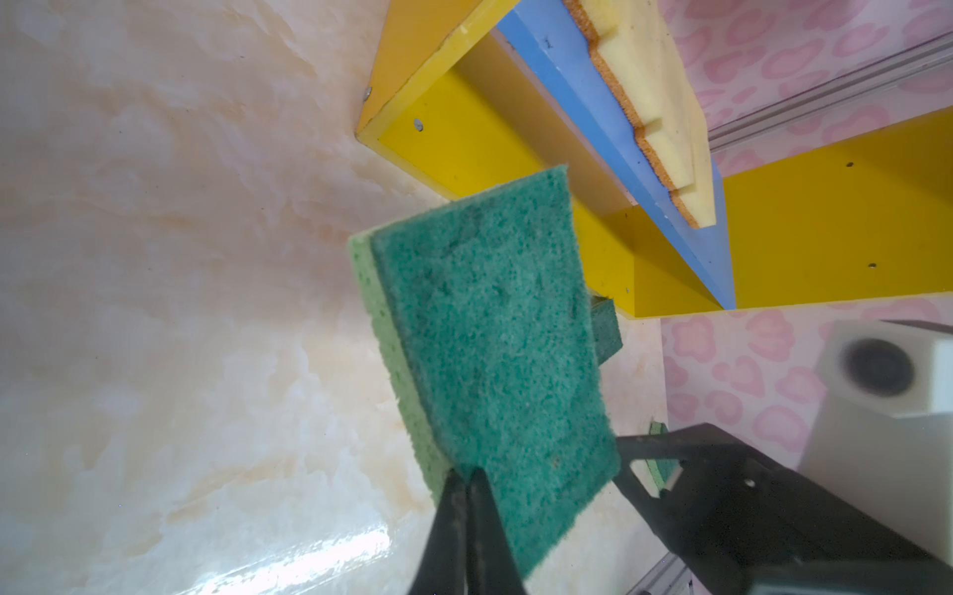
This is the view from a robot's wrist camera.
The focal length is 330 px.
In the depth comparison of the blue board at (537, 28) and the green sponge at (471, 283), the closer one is the green sponge.
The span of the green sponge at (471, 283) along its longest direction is 10.8 cm.
